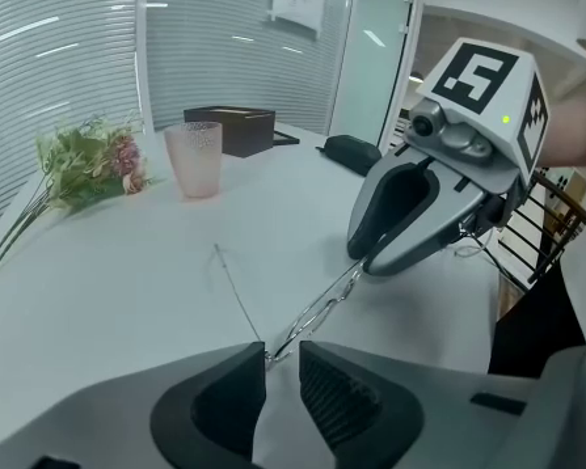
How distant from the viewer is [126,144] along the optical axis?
220 mm

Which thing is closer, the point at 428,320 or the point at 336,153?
the point at 428,320

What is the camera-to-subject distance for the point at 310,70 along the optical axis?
93.7cm

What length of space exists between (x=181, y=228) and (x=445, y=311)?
1.009 feet

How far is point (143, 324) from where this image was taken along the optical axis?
120mm

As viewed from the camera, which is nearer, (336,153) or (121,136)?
(121,136)

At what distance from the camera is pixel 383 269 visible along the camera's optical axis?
0.457 feet

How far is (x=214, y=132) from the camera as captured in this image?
22.5cm

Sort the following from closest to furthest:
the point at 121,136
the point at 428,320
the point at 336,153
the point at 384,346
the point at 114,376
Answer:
the point at 114,376, the point at 384,346, the point at 428,320, the point at 121,136, the point at 336,153

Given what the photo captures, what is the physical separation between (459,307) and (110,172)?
494 millimetres

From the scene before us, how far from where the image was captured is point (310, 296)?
168 millimetres

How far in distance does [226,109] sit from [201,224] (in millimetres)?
449

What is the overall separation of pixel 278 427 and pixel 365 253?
15.0 cm

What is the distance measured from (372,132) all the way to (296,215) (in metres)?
2.007

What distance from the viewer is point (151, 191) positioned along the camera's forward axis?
0.900 feet

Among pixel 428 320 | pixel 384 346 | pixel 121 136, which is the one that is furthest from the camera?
pixel 121 136

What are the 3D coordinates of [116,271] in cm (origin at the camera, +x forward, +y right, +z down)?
(15.0, -17.3, 3.4)

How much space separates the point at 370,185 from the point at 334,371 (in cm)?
16.0

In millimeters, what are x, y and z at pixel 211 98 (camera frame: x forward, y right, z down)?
(712, -332, -577)

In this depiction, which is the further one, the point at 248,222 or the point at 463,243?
the point at 463,243

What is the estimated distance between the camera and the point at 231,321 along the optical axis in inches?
5.43

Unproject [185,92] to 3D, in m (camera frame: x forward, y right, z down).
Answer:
(0.627, -0.409, -0.565)

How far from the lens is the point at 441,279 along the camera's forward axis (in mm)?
207
